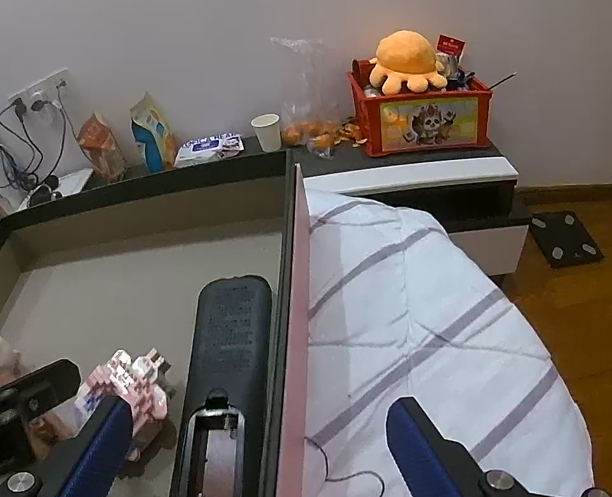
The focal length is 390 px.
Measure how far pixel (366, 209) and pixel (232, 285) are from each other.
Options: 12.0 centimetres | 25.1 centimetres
12.0 centimetres
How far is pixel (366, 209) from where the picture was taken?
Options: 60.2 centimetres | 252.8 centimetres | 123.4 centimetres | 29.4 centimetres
29.4 centimetres
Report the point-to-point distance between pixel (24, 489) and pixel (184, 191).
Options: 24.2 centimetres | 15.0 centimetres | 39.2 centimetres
24.2 centimetres
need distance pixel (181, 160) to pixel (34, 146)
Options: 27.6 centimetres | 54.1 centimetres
54.1 centimetres
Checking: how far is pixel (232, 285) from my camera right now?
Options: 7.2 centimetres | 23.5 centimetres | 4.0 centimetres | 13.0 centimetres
23.5 centimetres
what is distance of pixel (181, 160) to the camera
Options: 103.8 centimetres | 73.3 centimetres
103.8 centimetres
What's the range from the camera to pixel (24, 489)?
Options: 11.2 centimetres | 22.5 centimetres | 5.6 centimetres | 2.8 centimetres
5.6 centimetres
